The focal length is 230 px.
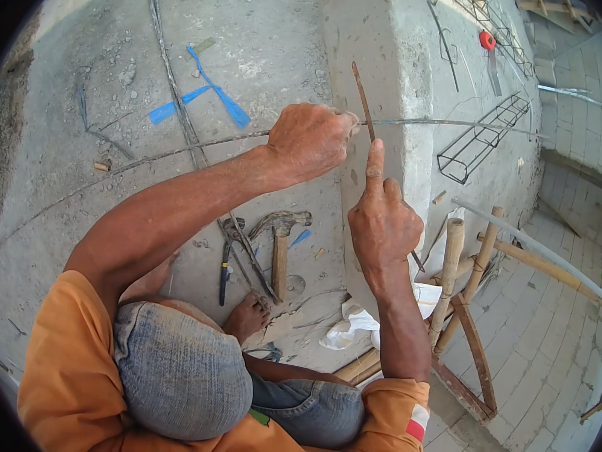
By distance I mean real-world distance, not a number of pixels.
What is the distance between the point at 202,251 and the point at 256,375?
260 millimetres

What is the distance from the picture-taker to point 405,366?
0.812 feet

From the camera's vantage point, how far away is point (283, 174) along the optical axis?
0.223 meters

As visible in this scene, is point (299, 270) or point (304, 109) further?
point (299, 270)

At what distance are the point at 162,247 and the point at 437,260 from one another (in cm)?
96.2

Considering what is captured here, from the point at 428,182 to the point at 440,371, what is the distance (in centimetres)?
103.7

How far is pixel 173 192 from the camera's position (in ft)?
0.600

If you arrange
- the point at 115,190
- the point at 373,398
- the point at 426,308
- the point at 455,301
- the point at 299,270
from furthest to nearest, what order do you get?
the point at 455,301 → the point at 426,308 → the point at 299,270 → the point at 115,190 → the point at 373,398

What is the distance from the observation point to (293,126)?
8.68 inches

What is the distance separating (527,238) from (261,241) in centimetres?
90.4

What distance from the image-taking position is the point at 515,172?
1.020m

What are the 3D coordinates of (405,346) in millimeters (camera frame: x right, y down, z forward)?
(134, 159, 249)

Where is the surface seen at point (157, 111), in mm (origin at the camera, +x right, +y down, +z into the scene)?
(-244, -189, 295)

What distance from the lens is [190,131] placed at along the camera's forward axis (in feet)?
1.073

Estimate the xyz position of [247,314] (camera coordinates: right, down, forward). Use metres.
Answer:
(-0.127, 0.207, 0.507)

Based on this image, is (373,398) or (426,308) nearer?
(373,398)

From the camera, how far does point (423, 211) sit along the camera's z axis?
35.7cm

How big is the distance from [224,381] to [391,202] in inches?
8.80

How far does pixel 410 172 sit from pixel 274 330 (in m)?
0.538

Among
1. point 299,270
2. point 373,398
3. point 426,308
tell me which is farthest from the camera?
point 426,308

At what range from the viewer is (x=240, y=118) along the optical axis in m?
0.360

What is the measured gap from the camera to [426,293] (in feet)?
2.364

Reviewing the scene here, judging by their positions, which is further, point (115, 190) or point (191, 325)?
point (115, 190)
